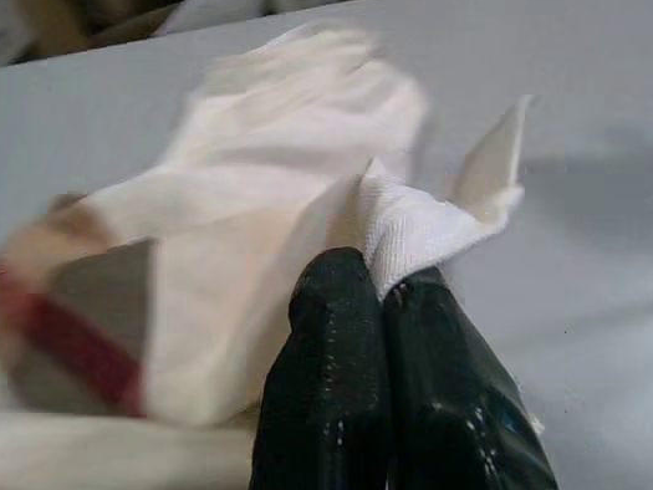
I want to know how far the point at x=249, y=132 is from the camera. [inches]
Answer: 13.2
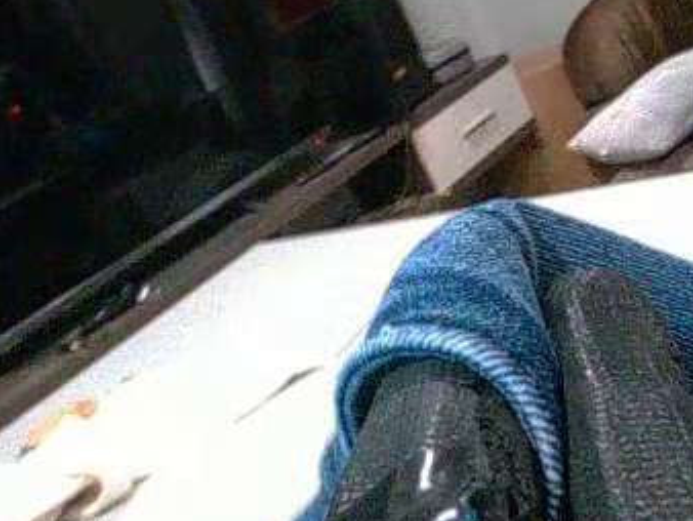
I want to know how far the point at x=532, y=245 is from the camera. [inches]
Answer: 3.8
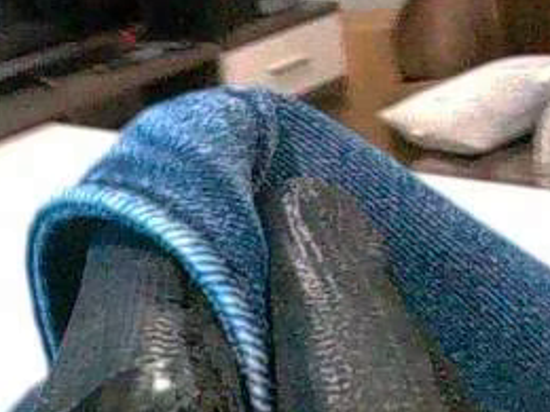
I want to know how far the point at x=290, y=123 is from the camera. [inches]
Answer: 4.4
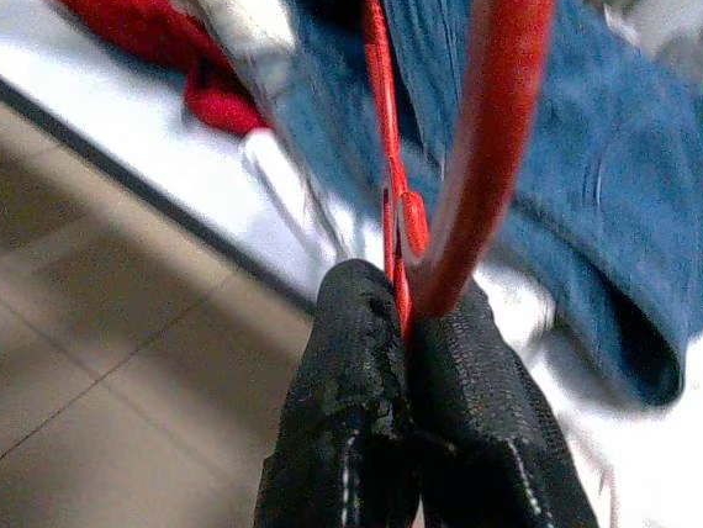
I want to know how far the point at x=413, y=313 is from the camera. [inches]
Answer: 2.8
